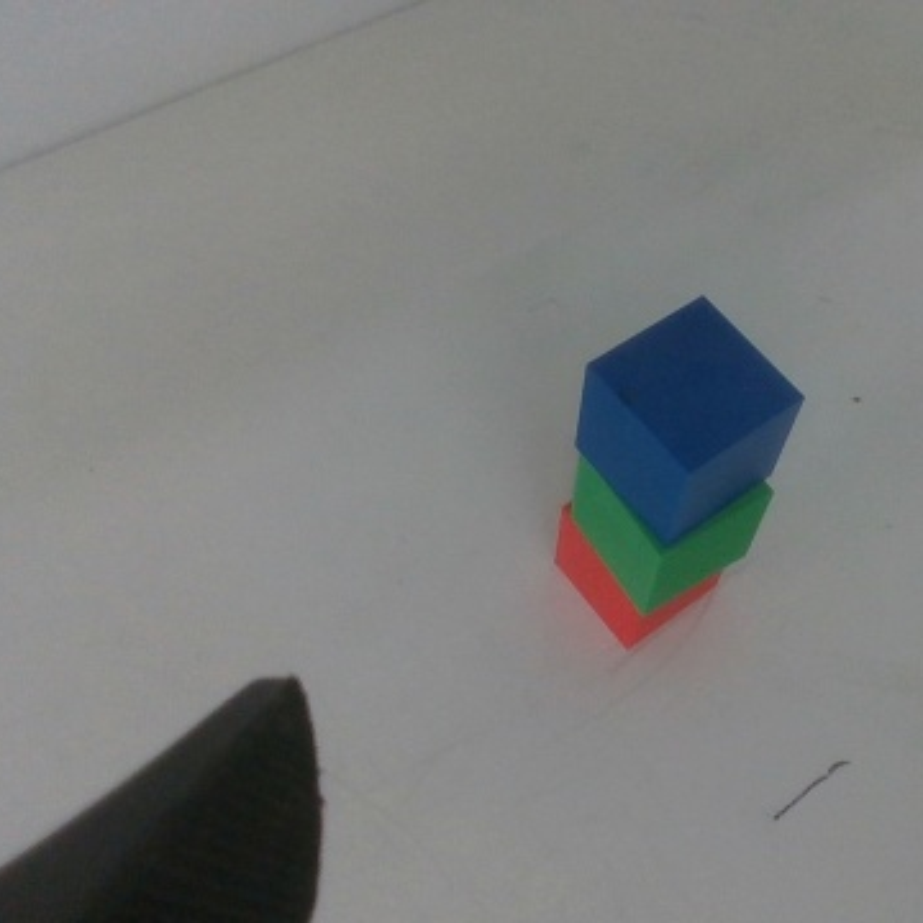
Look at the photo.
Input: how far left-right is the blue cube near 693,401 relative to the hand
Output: It comes to 1.5 cm right.
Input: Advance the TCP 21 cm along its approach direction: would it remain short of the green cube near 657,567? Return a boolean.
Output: true
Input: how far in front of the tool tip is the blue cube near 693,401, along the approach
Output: I'd say 26.1 cm.
